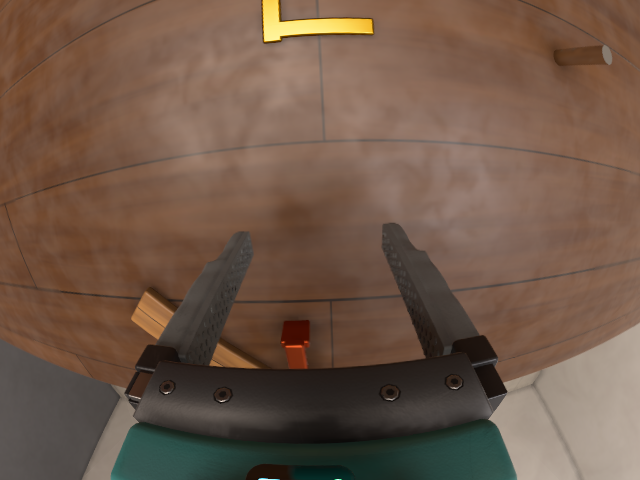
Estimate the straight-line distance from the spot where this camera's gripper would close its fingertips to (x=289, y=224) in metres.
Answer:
0.054

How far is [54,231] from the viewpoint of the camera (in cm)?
21.7

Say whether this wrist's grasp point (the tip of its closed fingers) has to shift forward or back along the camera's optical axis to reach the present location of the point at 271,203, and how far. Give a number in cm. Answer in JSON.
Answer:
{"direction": "forward", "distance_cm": 4.1}

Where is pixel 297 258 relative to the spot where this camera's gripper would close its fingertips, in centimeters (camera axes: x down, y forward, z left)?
(1.6, 6.2, 1.7)

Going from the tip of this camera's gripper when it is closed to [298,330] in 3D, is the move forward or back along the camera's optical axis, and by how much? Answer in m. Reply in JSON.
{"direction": "forward", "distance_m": 0.077}

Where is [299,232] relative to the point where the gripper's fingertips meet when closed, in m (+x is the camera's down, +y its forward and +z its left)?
(-0.006, 0.051, 0.014)

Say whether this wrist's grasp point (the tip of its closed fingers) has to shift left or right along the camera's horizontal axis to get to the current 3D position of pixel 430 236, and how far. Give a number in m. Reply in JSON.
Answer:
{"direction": "right", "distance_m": 0.096}

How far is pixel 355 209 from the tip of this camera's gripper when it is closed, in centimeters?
5.7

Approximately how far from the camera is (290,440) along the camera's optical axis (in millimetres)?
43

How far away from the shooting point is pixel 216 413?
0.157ft

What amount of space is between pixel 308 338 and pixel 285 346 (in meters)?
0.022

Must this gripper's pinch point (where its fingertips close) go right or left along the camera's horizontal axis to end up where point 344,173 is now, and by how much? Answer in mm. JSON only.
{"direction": "right", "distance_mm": 20}

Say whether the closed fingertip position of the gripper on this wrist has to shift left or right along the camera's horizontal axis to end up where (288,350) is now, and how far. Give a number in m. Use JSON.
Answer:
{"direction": "left", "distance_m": 0.025}

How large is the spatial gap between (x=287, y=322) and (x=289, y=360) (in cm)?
3.8

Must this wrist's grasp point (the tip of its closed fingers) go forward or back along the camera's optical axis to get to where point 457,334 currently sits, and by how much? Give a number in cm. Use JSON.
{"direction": "back", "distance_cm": 9.2}

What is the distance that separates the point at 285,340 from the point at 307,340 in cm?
2.0

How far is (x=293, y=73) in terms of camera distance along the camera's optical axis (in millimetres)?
167

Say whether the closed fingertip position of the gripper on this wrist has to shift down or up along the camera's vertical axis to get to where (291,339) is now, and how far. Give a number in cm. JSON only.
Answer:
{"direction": "down", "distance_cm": 8.8}

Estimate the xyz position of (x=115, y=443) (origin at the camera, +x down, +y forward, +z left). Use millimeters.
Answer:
(1570, 1286, 1577)

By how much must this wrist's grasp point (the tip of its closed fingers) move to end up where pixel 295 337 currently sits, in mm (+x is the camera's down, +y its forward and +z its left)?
(88, 68, 20)
